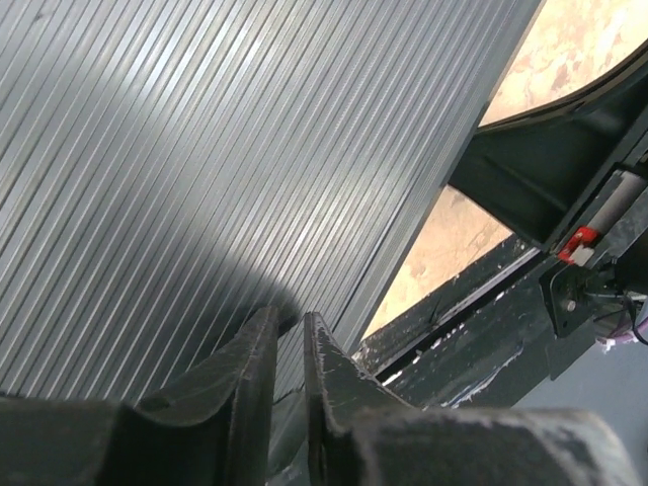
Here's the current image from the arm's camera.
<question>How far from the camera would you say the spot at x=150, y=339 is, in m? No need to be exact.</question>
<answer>Estimated at 0.14 m.</answer>
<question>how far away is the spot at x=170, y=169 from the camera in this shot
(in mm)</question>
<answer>Roughly 127 mm.</answer>
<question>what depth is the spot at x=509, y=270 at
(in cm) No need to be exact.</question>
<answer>Approximately 36 cm.</answer>
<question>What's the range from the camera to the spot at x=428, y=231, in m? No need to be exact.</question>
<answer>The camera is 0.31 m from the spot at x=428, y=231.</answer>
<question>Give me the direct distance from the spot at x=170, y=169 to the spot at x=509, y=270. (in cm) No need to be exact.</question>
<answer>About 31 cm.</answer>
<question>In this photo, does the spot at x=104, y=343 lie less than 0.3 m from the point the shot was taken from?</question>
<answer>yes</answer>
